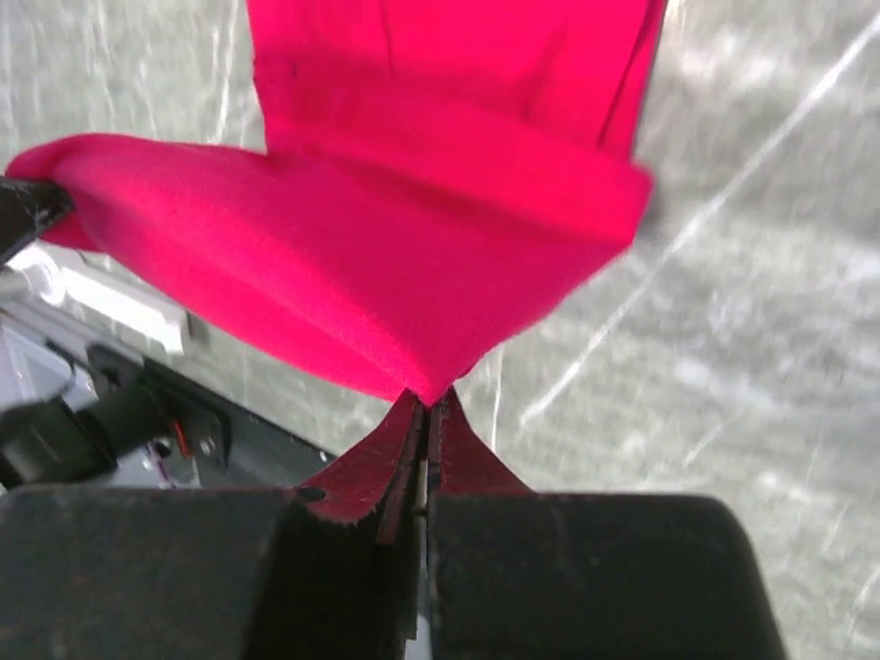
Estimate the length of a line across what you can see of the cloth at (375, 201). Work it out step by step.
Real size ≈ 24.6 cm
Edge pixels: (74, 201), (646, 201)
Apparent size = 646 - 74 = 572 px
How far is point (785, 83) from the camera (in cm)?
20.9
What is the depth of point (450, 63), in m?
0.262
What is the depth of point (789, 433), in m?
0.257
